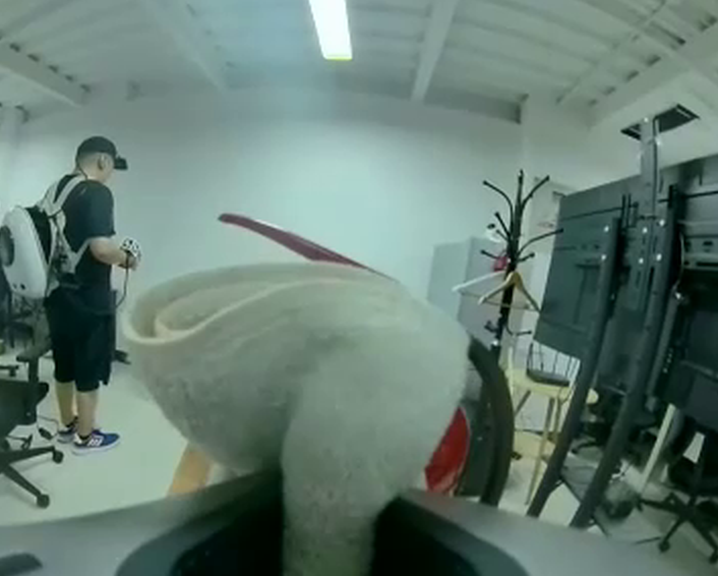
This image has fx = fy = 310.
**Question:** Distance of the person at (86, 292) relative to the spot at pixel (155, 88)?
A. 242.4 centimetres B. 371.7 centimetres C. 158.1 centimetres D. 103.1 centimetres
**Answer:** A. 242.4 centimetres

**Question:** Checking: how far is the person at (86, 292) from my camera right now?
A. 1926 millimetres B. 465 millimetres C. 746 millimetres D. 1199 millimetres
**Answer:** D. 1199 millimetres

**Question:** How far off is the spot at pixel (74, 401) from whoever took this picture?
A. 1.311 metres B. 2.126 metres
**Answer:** A. 1.311 metres

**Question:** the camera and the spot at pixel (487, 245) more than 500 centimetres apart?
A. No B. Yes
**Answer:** A. No

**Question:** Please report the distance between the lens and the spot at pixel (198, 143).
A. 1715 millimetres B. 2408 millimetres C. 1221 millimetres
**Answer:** B. 2408 millimetres

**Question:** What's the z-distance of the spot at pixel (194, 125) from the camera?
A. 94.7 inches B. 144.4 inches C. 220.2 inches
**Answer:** A. 94.7 inches

